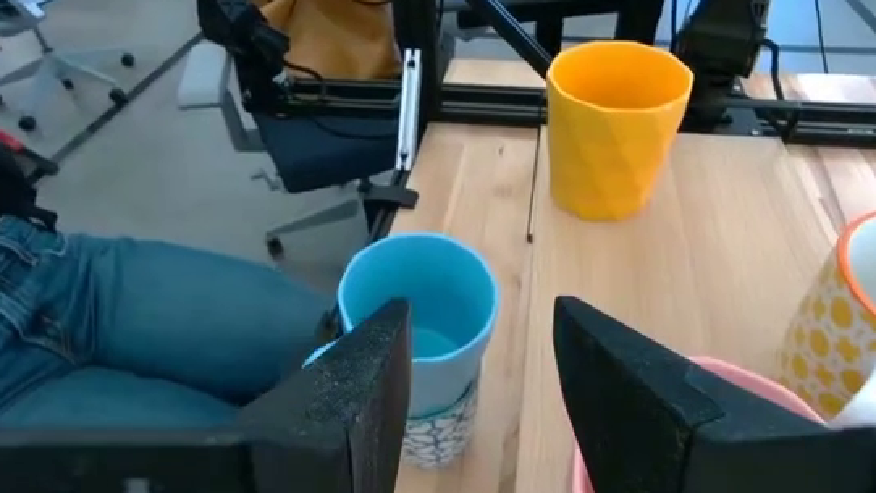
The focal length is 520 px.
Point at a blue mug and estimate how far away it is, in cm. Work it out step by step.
Pixel: (422, 269)
Opposite edges: (376, 243), (475, 377)
Size in pixels = sqrt((475 - 376)^2 + (377 - 243)^2) = 167 px
Real size ≈ 9.6 cm
Distance from the camera = focal length * real size / size in pixels = 520 * 9.6 / 167 = 29.9 cm
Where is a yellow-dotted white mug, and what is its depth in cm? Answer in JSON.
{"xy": [868, 358], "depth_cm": 19.4}
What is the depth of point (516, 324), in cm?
48.5
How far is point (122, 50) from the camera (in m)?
2.65
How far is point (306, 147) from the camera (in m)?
1.15
